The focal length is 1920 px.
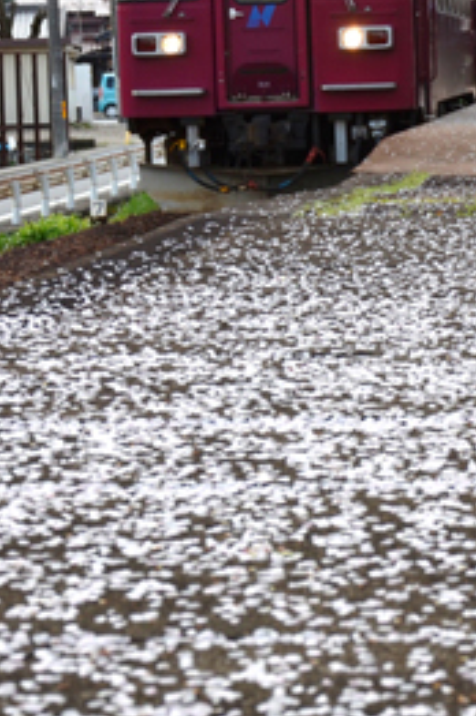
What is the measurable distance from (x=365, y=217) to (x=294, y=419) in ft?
18.3

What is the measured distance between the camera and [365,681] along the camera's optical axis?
2.72 meters

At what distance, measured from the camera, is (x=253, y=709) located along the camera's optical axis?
103 inches

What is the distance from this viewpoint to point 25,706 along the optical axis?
8.76 feet

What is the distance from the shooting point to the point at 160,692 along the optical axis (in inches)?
106

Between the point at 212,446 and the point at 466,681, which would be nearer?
the point at 466,681

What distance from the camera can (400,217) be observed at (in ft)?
32.7

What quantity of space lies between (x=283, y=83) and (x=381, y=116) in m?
1.01

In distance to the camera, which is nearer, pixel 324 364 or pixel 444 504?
pixel 444 504

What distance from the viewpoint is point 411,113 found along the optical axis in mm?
17351

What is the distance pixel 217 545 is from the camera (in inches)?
136

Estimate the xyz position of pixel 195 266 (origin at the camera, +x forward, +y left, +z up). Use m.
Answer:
(8.13, 0.18, 0.39)

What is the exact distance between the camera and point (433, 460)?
4107 millimetres

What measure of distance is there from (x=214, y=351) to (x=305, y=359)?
0.33m

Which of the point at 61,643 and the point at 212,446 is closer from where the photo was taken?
the point at 61,643

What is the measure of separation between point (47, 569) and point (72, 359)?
2.33 meters

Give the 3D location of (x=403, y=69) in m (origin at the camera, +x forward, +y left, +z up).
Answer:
(16.97, -1.47, 2.58)

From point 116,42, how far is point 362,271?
10252 mm

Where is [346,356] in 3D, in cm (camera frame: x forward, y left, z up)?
(555, -31, 0)

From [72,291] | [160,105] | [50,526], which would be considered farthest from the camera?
[160,105]

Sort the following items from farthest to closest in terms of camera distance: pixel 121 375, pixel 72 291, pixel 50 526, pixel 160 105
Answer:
pixel 160 105 → pixel 72 291 → pixel 121 375 → pixel 50 526

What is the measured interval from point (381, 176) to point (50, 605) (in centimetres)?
967

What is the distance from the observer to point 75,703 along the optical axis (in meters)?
2.67
